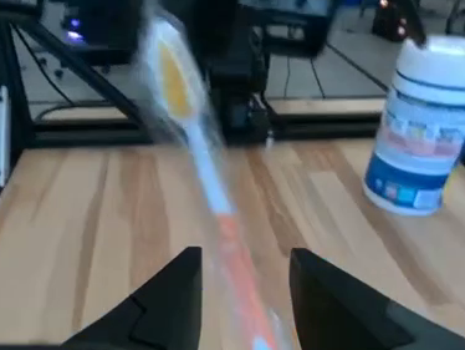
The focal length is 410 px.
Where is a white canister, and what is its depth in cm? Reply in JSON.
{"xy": [446, 72], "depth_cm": 44.6}
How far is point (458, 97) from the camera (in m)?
0.452
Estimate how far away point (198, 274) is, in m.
0.091
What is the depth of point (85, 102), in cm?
82.1
